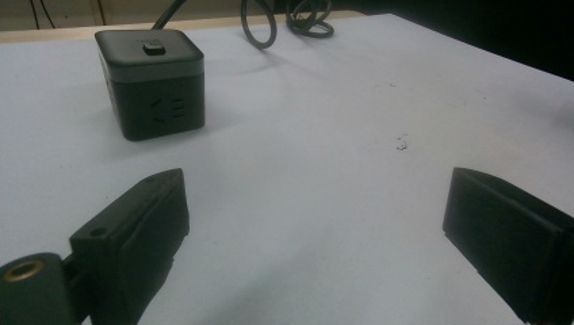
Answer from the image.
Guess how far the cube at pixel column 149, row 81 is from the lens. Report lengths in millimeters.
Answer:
About 185 mm.
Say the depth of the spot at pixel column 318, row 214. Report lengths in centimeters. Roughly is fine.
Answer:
About 19 cm.
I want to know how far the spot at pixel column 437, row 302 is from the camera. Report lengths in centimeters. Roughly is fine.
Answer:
About 16 cm.
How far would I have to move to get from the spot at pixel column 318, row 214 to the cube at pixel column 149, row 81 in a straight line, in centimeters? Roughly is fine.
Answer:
About 14 cm.
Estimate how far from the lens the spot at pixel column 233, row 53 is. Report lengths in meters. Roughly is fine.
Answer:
About 0.35 m.
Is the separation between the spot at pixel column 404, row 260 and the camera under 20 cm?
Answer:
Yes.
